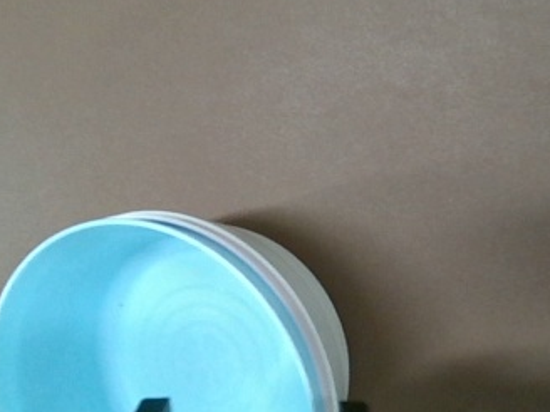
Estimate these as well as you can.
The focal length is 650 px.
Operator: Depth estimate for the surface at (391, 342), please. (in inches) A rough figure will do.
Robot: 9 inches
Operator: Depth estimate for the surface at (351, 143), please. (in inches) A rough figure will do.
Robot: 9 inches
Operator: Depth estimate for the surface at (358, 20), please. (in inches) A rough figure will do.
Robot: 9 inches
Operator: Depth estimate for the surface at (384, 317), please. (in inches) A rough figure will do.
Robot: 9 inches
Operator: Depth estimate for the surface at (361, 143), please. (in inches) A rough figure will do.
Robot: 9 inches
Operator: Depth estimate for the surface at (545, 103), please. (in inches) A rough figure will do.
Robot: 8 inches
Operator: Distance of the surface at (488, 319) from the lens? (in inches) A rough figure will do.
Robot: 8 inches
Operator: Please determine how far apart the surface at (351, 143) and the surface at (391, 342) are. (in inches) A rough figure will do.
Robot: 3 inches
